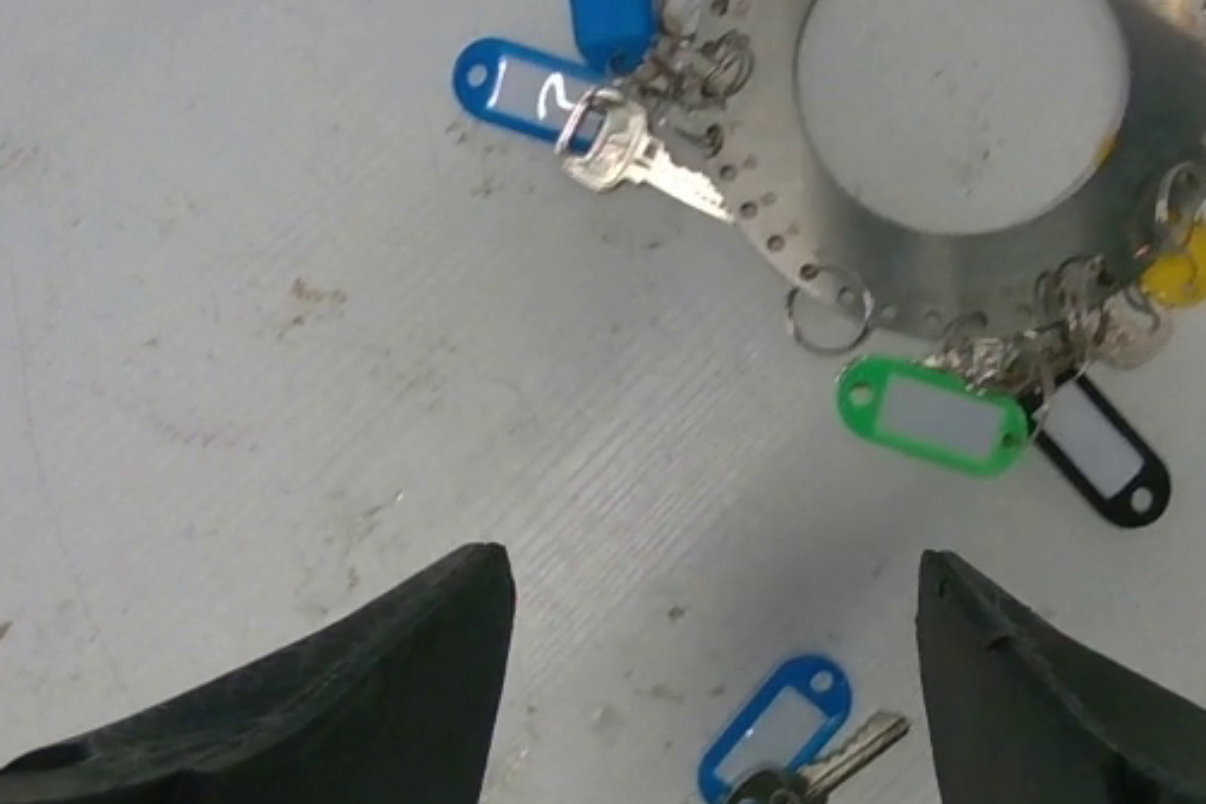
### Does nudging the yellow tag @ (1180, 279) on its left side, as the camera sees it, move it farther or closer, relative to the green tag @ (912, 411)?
farther

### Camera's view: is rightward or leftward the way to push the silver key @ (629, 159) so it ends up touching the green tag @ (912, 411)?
rightward

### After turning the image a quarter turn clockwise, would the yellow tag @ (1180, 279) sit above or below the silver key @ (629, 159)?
below

